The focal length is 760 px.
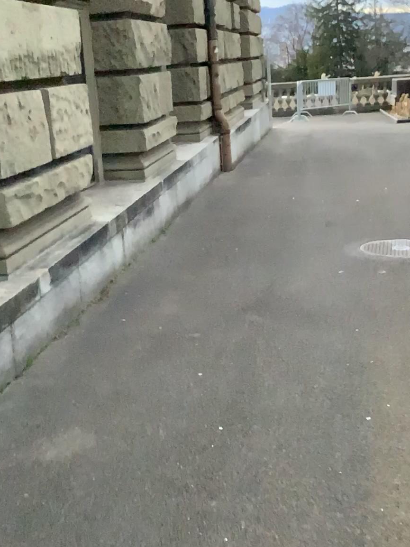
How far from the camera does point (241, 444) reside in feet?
10.4

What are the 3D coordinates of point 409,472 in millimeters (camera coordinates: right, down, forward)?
(755, 735, 2909)

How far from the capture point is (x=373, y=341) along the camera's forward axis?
4287 mm

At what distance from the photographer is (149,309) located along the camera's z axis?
4893 millimetres

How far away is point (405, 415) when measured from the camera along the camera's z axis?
337 centimetres

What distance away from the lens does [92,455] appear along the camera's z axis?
10.1ft

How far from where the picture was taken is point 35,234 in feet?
15.6

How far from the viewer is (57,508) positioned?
8.92 feet

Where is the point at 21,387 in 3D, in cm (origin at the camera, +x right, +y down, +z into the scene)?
(-90, 56, 373)

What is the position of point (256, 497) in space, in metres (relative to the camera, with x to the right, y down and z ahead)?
(0.18, 0.79, 2.78)

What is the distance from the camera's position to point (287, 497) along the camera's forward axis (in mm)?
2775

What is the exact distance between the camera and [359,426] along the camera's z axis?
129 inches
